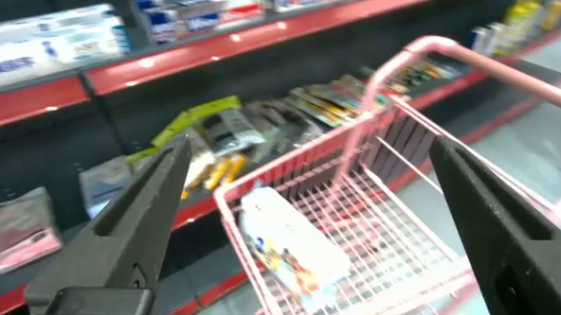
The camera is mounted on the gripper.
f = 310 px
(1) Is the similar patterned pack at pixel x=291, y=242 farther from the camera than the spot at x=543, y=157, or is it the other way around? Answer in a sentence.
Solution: It's the spot at x=543, y=157.
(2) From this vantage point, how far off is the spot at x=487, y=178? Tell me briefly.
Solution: About 99 mm.
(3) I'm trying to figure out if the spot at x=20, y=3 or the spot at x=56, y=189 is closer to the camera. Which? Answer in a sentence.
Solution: It's the spot at x=20, y=3.
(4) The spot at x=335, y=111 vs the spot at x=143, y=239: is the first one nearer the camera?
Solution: no
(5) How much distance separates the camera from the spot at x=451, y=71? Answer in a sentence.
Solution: It's 1264 mm away.
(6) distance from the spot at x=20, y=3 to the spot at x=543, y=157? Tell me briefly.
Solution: Around 2091 mm, point to point.
